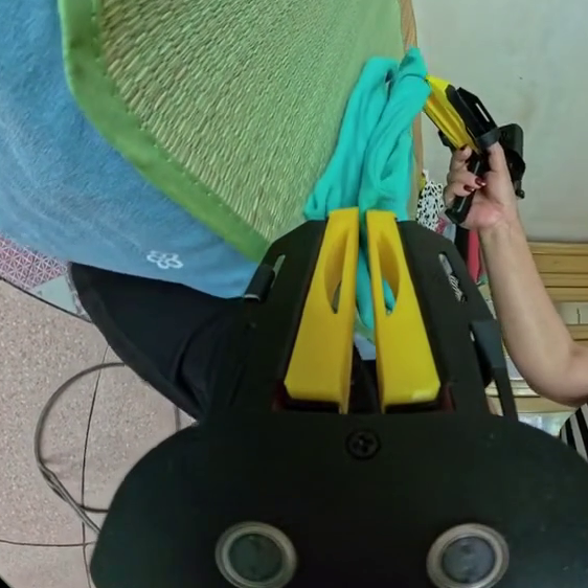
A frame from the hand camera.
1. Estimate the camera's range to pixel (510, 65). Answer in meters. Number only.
0.666
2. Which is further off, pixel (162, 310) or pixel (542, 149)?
pixel (542, 149)
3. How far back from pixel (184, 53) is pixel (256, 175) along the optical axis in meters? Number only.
0.068
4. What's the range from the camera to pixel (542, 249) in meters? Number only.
1.582
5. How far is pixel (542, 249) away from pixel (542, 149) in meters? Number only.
0.944
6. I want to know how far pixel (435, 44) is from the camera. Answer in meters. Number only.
0.727
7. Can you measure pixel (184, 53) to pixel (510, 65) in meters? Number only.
1.263
